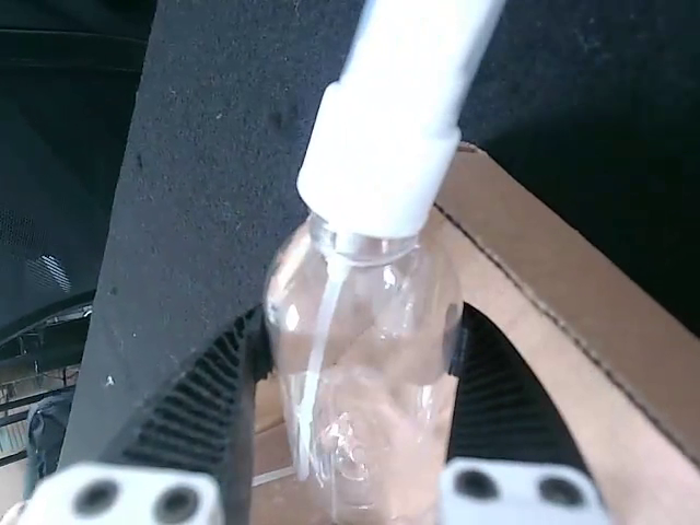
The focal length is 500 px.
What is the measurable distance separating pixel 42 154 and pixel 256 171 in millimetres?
406

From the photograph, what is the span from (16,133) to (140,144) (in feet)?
0.926

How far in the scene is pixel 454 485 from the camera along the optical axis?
7.8cm

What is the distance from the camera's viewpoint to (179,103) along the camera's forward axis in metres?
0.250

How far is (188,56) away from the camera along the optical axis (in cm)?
23.8

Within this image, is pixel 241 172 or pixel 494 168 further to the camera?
pixel 241 172

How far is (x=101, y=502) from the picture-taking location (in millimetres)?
75

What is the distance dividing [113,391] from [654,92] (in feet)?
1.411

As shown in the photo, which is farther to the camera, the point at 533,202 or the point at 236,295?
the point at 236,295

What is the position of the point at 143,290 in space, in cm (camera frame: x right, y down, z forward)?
(-13.2, 2.2, 33.0)

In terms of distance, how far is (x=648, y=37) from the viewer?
0.360ft

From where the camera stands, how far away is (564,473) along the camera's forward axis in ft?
0.259

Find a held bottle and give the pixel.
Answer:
[361, 373]

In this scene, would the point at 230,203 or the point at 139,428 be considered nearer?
the point at 139,428

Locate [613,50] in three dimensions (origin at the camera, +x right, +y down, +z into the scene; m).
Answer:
(0.062, -0.048, 0.115)

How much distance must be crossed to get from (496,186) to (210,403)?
8.3 cm

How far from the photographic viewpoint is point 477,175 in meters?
0.125

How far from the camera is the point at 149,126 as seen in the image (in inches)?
10.95
